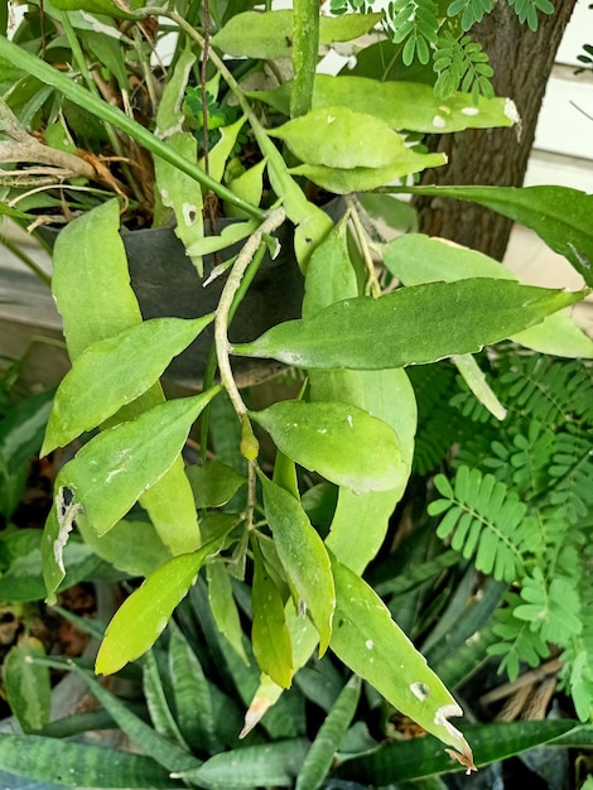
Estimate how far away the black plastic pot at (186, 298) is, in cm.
47.6
